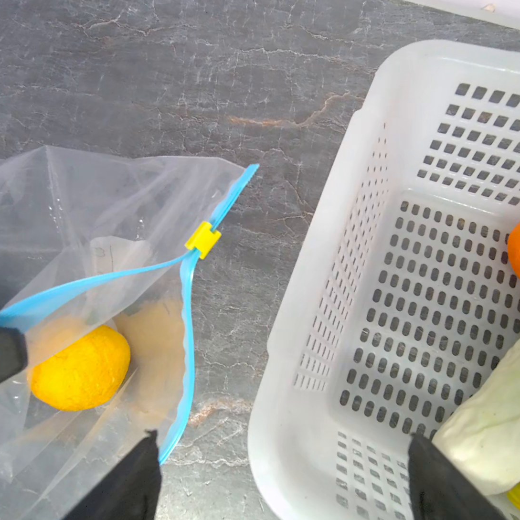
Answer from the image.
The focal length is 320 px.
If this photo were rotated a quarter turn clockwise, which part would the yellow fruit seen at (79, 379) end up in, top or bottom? top
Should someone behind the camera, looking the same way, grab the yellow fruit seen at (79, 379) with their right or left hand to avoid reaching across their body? left
